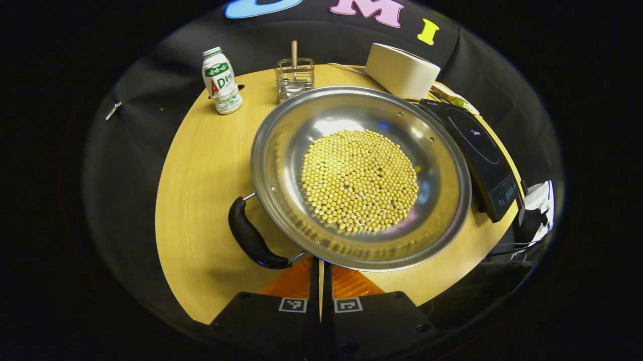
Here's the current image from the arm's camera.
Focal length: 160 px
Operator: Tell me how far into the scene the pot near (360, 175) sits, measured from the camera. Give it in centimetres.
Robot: About 21.2 cm from the camera.
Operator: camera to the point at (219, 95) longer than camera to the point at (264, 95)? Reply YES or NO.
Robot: NO
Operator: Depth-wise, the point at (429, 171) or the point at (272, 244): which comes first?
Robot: That's the point at (272, 244).
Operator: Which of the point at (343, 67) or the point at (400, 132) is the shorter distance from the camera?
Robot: Should be the point at (400, 132).
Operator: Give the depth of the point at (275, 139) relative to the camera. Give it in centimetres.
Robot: I'd say 17.1 cm.
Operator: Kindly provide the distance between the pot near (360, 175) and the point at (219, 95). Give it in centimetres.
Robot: Roughly 31.8 cm.
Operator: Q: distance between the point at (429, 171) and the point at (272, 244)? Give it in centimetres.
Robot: It's about 25.1 cm.
